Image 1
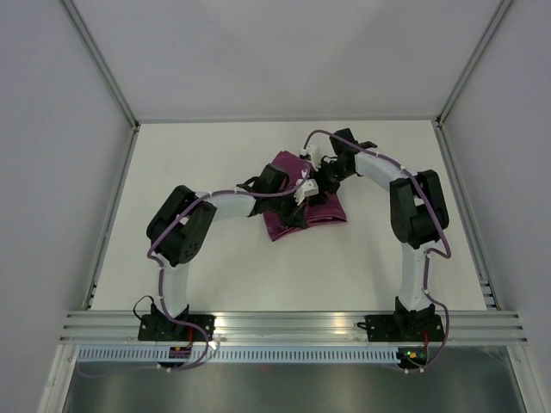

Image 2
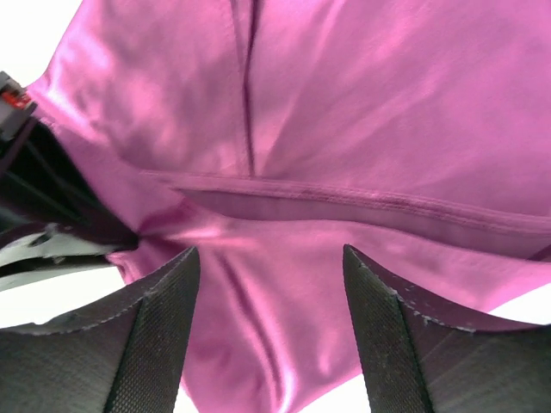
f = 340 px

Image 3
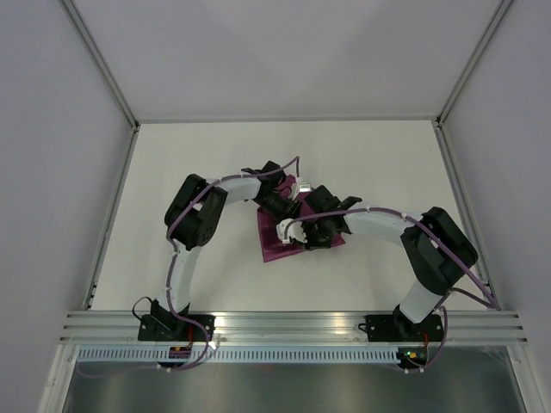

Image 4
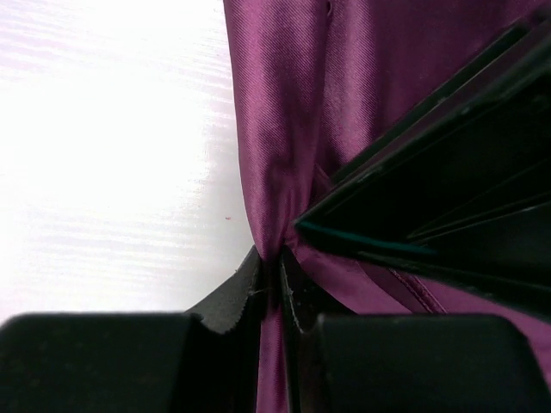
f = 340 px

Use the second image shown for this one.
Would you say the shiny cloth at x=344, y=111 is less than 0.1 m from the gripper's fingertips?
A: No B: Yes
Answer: B
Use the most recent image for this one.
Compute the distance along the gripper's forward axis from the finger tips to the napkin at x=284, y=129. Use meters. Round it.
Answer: 0.02 m
